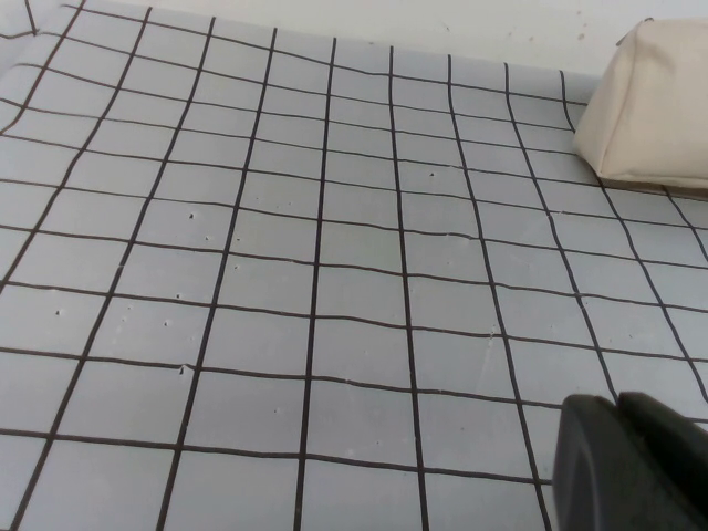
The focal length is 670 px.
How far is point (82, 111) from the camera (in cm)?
51.6
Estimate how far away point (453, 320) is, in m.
0.42
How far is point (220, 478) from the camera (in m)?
0.31
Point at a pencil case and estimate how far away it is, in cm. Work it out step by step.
Location: (658, 111)
Endpoints: (641, 22), (641, 183)
Apparent size = 183 - 22 = 161 px
True size ≈ 12.6 cm
Distance from the camera = focal length * true size / apparent size = 670 * 12.6 / 161 = 52.4 cm
